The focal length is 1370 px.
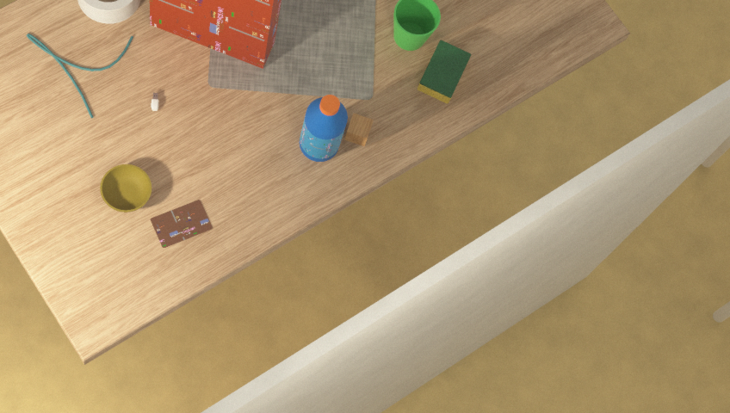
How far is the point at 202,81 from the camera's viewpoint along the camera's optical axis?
226.5cm

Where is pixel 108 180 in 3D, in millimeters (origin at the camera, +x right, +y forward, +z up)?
(-406, 2172, 42)

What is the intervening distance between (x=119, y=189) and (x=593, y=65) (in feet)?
4.93

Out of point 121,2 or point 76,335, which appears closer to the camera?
point 76,335

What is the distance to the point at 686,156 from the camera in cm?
219.8

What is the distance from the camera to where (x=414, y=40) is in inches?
89.83

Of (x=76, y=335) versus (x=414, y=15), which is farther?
(x=414, y=15)

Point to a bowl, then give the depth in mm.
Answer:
(126, 188), 2182 mm

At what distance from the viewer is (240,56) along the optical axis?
2.27m

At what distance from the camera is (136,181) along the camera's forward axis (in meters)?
2.19

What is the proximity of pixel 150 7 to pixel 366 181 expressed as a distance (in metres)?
0.45

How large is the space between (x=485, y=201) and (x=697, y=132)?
1.16m

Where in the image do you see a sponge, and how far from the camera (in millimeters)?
(443, 71), 2296 millimeters

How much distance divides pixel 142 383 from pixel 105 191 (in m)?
0.84

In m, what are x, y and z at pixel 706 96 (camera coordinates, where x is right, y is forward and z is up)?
(0.467, 1.871, 0.150)

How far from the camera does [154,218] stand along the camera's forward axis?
2.17 m

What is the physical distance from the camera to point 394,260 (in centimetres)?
307.2

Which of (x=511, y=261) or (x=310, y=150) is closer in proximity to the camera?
(x=511, y=261)

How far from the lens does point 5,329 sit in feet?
9.53
